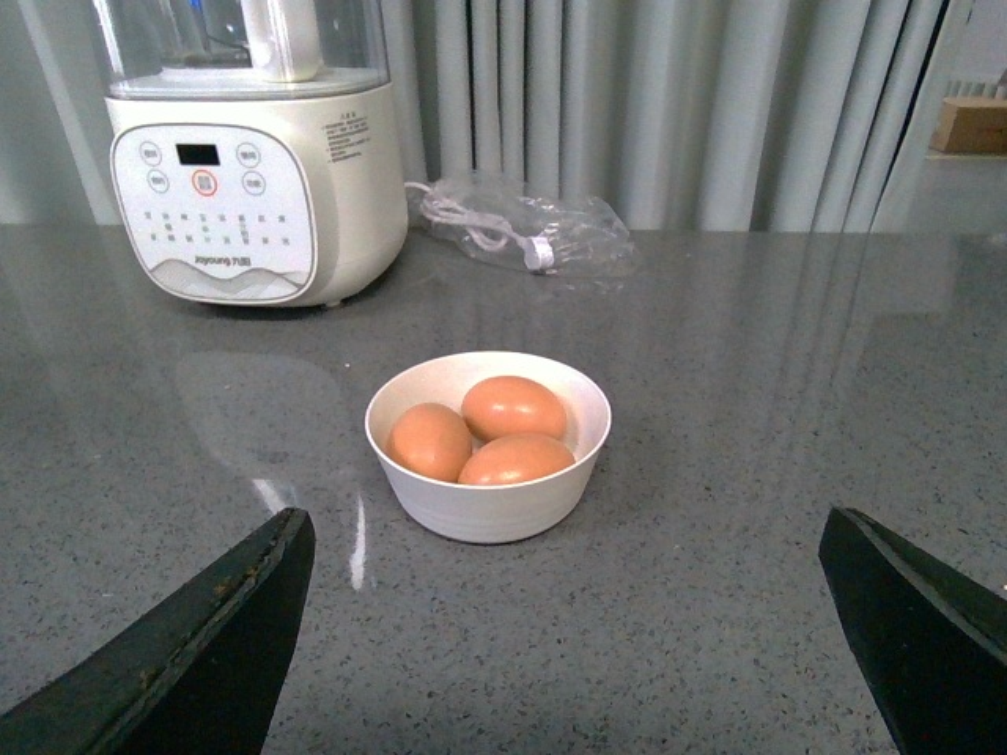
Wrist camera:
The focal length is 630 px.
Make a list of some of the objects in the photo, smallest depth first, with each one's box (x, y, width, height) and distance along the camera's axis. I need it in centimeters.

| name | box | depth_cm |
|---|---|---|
| white bowl | [365, 351, 245, 193] | 27.5 |
| brown egg | [458, 433, 116, 53] | 27.8 |
| brown egg | [385, 403, 87, 80] | 29.6 |
| brown egg | [461, 376, 107, 66] | 32.6 |
| white egg steamer | [94, 0, 314, 307] | 43.0 |
| white cable in plastic bag | [406, 171, 230, 106] | 62.8 |

